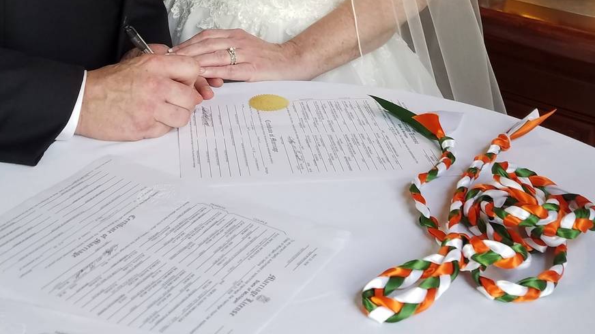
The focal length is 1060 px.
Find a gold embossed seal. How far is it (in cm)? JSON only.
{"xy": [268, 102], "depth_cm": 123.8}
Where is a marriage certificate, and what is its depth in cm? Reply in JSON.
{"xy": [297, 138], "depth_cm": 115.2}
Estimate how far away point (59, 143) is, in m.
1.153
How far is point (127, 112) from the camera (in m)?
1.159
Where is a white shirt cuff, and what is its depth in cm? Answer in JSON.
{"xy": [74, 115], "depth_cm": 115.6}
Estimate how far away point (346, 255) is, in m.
0.963
